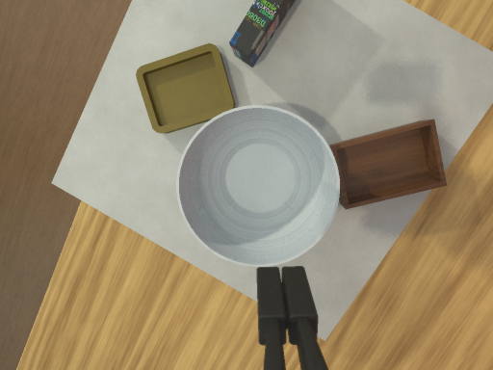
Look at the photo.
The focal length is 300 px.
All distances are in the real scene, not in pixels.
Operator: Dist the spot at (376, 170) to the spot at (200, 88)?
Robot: 195mm
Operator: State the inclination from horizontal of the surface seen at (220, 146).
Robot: 54°
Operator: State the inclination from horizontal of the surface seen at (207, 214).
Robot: 67°
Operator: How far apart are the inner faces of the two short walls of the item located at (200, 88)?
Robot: 73mm
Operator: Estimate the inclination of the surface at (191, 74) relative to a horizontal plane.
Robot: 0°
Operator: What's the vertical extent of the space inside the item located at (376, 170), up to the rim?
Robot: 21mm
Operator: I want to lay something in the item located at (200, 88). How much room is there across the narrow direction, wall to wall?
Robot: 55mm
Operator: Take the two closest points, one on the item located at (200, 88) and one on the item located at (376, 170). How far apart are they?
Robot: 101mm
